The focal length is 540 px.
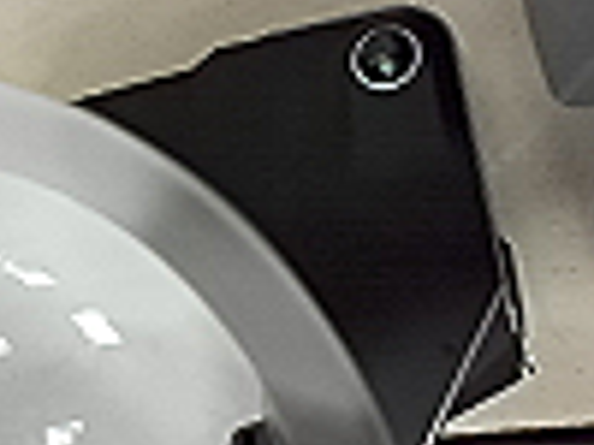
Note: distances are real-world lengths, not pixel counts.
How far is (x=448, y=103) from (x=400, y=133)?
0.139 feet

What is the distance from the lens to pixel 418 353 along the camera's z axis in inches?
15.56

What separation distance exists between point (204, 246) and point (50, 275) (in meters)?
0.068

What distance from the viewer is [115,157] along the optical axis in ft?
0.426

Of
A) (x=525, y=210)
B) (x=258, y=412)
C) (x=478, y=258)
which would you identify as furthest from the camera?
(x=525, y=210)

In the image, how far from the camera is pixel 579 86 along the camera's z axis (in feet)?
1.813

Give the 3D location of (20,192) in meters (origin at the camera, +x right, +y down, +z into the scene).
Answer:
(-0.080, -0.009, 0.146)

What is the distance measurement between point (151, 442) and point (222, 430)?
24mm

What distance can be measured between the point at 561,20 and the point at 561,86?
0.064m

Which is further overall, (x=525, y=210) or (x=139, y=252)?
(x=525, y=210)

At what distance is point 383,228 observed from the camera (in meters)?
0.422

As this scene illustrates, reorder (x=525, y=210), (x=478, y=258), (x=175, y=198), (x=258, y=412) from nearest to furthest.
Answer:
(x=175, y=198) < (x=258, y=412) < (x=478, y=258) < (x=525, y=210)

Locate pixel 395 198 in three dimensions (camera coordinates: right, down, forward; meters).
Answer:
(0.073, -0.018, 0.425)

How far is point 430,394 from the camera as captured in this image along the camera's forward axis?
0.385m

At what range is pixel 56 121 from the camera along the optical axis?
0.421 ft

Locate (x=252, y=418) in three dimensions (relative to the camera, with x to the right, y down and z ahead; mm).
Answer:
(-14, 59, 162)

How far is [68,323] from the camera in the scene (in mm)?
169

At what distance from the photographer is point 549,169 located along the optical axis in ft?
2.208

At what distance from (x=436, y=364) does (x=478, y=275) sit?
0.228 feet

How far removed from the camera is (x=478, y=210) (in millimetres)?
414

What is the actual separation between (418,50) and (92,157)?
36.6cm

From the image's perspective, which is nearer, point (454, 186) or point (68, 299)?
point (68, 299)

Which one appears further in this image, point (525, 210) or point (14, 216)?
point (525, 210)
